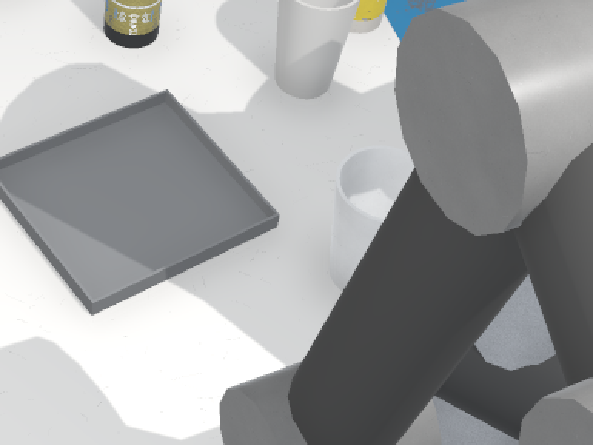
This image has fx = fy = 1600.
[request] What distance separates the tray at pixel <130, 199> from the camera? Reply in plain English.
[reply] The tray at pixel <130, 199> is at a depth of 1233 mm.
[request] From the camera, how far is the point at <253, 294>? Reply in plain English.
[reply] The scene depth at the point at <253, 294> is 1193 mm.
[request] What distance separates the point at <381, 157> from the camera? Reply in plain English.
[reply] Seen from the camera, the point at <381, 157> lies at a depth of 1174 mm.
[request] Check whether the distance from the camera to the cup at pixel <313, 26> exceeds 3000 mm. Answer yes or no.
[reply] No.
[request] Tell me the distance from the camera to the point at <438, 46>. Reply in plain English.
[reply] The estimated depth of the point at <438, 46> from the camera is 621 mm.
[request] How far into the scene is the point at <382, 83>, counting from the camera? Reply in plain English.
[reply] The point at <382, 83> lies at roughly 1361 mm from the camera.
